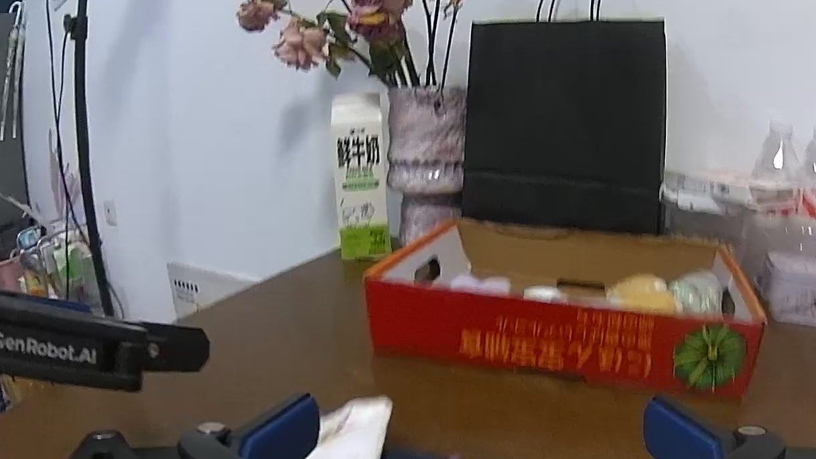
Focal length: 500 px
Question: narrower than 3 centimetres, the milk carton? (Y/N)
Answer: N.

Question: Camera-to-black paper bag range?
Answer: 56.0 centimetres.

